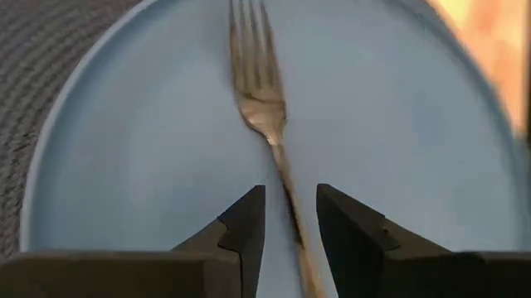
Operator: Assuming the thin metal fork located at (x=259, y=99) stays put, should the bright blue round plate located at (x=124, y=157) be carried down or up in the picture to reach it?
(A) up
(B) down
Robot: (A) up
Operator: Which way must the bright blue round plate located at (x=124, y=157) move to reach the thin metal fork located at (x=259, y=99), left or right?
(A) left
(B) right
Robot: (B) right
